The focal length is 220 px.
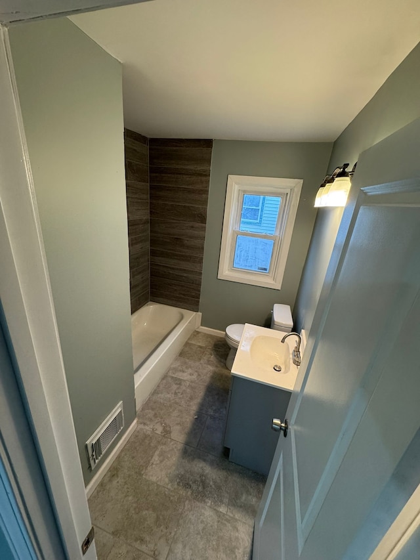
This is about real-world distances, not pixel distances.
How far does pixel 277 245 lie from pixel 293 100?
1473mm

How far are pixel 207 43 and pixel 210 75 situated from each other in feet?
0.80

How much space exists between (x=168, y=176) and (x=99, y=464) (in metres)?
2.68

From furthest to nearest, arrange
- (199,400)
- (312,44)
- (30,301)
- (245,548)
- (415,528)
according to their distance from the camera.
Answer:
(199,400)
(245,548)
(312,44)
(30,301)
(415,528)

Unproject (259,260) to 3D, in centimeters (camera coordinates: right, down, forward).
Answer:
(62, -24, 272)

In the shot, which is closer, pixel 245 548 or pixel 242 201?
pixel 245 548

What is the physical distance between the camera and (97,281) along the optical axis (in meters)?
1.13

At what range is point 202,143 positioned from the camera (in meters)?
2.36

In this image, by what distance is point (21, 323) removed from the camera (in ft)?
1.37

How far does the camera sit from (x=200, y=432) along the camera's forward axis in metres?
1.77

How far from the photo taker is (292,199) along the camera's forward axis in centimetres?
229

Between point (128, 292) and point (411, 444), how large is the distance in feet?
4.48

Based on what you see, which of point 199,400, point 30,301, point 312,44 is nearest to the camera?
point 30,301

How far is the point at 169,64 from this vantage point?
1029 millimetres

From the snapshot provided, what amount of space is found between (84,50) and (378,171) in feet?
3.80

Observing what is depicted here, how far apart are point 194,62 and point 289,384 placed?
5.77 feet

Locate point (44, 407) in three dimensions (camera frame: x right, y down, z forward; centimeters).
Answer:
(-37, 28, 48)

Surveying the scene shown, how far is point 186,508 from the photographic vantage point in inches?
52.3

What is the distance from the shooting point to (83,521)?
663mm

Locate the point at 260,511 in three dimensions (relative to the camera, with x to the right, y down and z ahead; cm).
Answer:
(28, 127, 120)

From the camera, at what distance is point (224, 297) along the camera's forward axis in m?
2.87

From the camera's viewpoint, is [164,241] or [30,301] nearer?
[30,301]

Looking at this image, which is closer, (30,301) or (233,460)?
(30,301)
